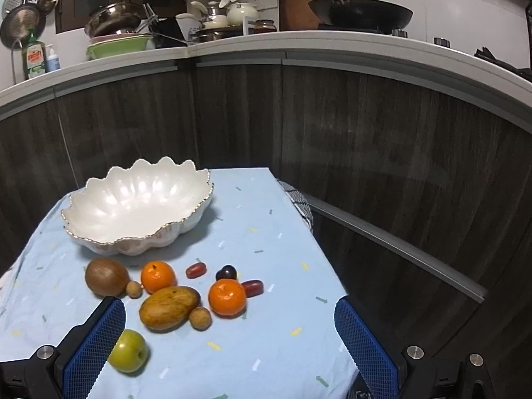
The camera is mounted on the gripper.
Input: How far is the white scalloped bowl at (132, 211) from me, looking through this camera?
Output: 19.4 inches
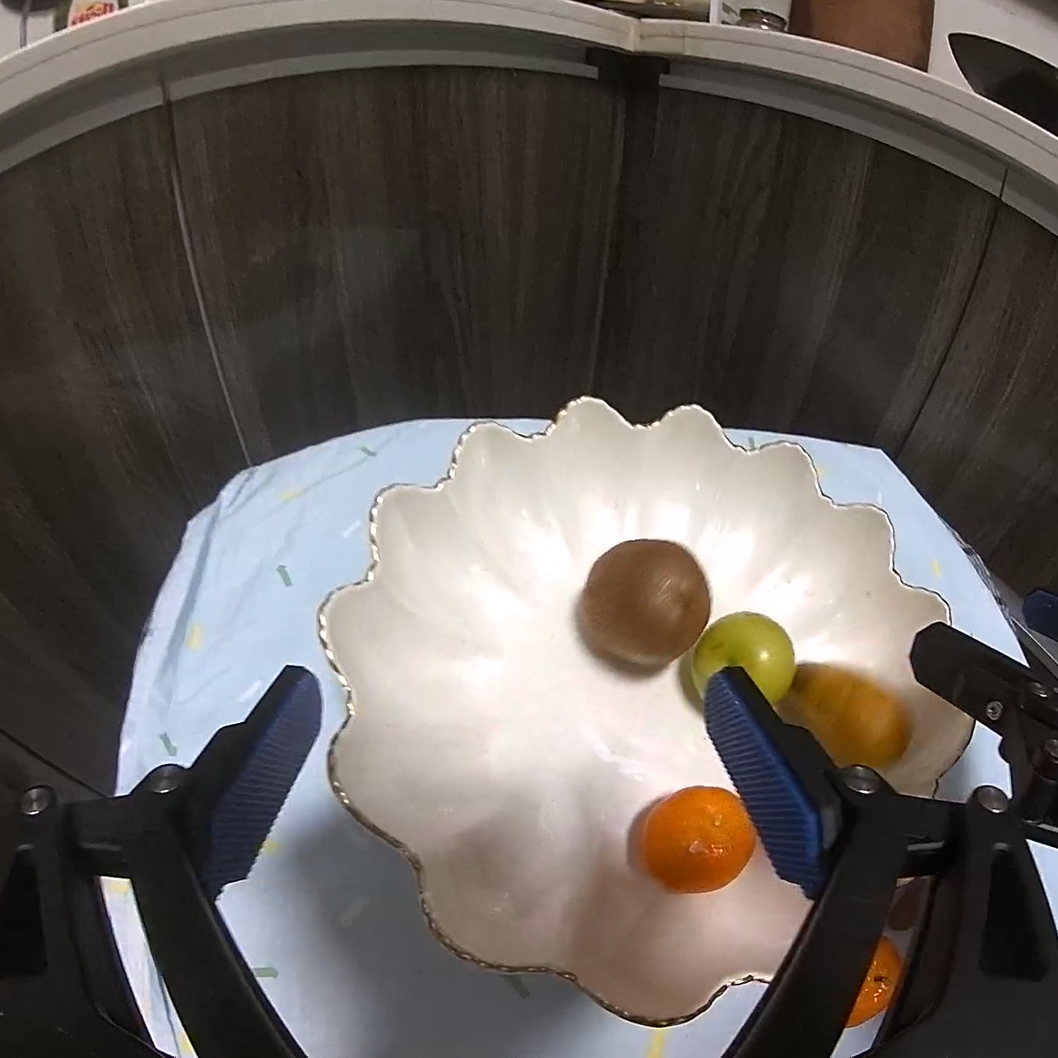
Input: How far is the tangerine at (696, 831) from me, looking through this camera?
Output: 6.1 inches
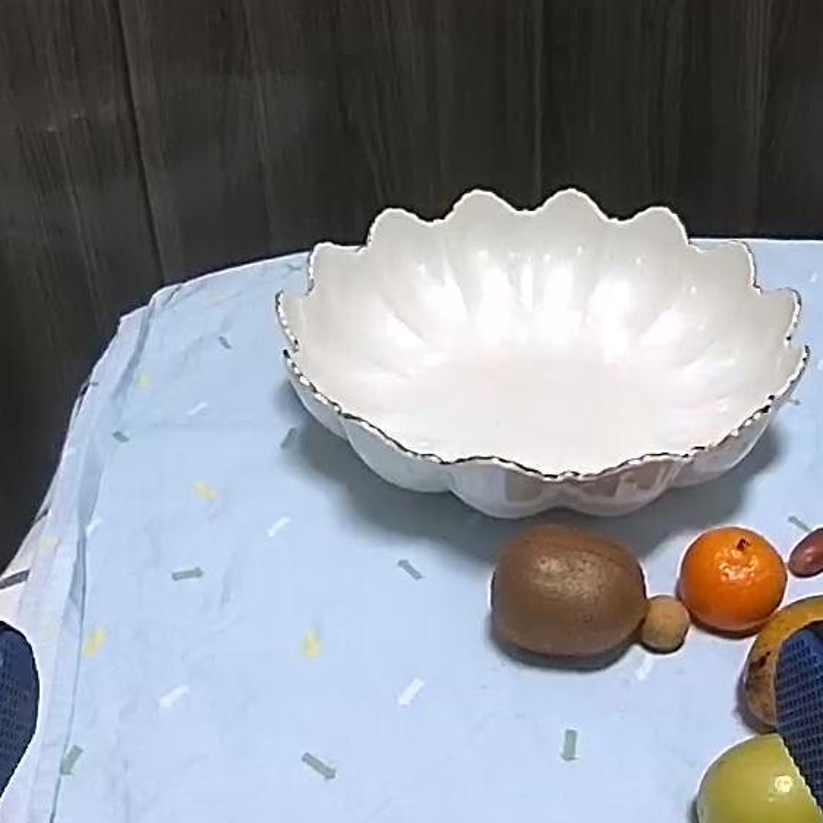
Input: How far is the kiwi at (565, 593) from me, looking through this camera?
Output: 13.1 inches
